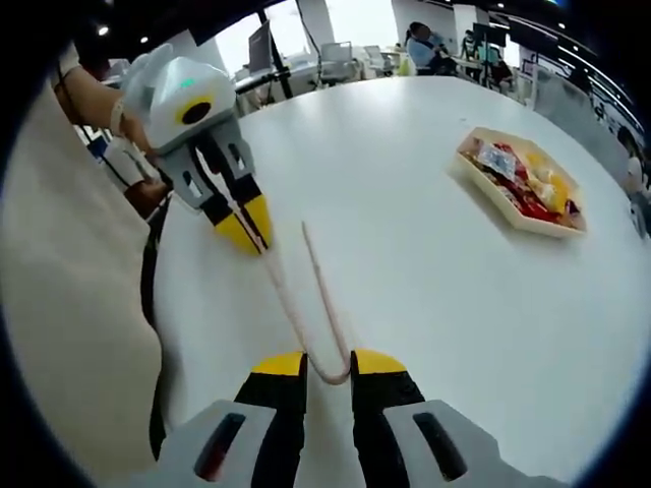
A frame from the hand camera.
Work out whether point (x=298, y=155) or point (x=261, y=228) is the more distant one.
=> Point (x=298, y=155).
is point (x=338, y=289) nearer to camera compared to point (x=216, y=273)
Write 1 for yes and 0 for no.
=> 1
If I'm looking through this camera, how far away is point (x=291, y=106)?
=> Around 510 millimeters.
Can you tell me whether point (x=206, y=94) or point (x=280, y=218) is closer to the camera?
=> Point (x=206, y=94).
